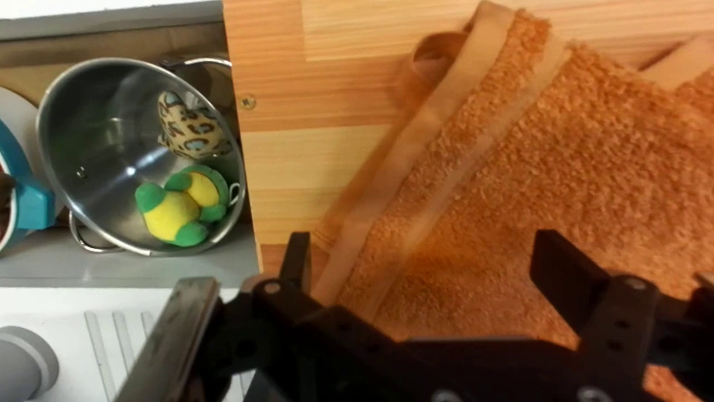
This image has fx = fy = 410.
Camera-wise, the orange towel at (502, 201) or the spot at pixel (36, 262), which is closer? The orange towel at (502, 201) is closest.
